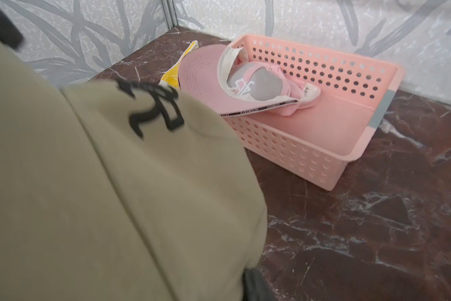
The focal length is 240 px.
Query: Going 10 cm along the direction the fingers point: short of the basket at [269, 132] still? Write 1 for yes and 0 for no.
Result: 1
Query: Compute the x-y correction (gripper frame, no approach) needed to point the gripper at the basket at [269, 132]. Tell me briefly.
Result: You'd move 9.1 cm right and 5.3 cm down.
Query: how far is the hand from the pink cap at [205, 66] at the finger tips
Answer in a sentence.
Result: Measured from the fingertips, the pink cap at [205, 66] is 35.0 cm away.
